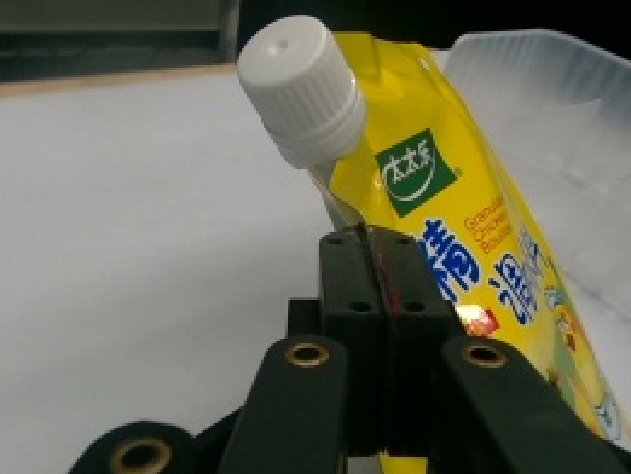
- distance from the white screw cap at <300, 85> to point <453, 412>? (Unit: metres)
= 0.089
